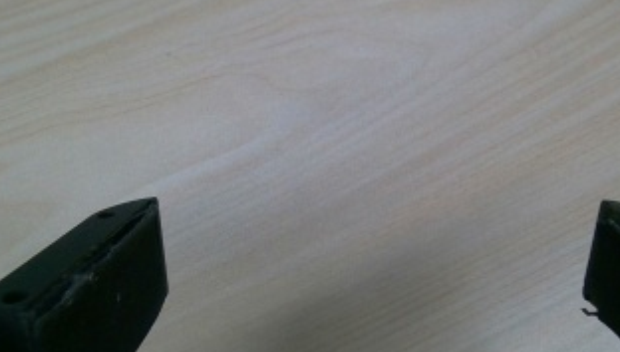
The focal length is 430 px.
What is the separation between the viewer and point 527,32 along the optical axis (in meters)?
0.157

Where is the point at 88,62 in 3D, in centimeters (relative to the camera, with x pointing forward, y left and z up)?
(16.5, 8.2, 4.2)

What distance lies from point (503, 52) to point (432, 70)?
0.028m

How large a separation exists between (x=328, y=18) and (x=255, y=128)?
2.00 inches

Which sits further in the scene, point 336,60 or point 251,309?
point 336,60

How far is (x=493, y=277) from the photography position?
133 millimetres

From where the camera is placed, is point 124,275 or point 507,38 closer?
point 124,275

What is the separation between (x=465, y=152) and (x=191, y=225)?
0.314 ft

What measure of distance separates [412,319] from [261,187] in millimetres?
65

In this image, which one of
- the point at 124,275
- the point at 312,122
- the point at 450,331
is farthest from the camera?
the point at 312,122

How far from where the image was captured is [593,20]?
0.512 feet

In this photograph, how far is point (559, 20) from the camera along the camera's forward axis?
0.157 meters

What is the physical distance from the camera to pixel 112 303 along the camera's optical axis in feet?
0.238

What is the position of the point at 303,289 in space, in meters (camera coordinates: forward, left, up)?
(0.136, 0.002, -0.036)

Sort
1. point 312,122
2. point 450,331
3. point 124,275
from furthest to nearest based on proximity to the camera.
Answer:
point 312,122 > point 450,331 > point 124,275

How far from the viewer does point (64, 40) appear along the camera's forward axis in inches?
6.66

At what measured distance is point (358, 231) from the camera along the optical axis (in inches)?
5.52

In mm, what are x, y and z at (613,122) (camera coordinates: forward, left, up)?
(145, -106, 19)

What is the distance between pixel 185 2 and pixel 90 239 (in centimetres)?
12.3

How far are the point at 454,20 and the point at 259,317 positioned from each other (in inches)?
4.97

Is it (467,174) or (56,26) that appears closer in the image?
(467,174)

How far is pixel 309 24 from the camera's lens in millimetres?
164

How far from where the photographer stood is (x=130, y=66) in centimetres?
16.4
